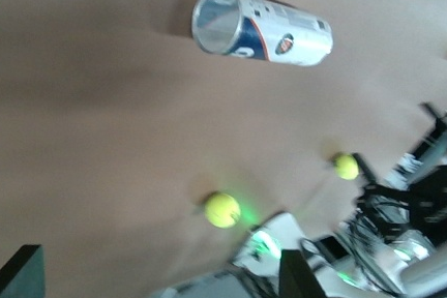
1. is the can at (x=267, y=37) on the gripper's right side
Yes
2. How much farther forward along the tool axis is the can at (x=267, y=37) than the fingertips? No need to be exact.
Approx. 32 cm
